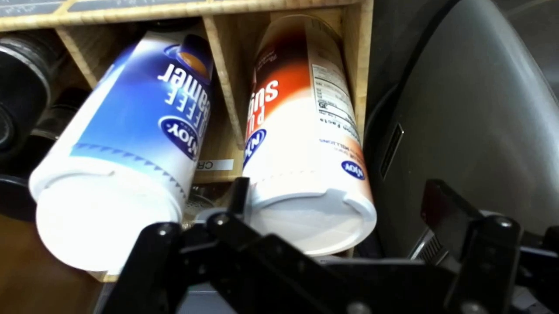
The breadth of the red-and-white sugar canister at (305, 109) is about 6.8cm.
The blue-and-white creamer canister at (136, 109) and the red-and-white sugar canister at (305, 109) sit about 9.4cm from each other.
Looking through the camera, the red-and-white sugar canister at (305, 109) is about 18.4cm away.
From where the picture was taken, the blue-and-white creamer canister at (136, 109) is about 17.5cm away.
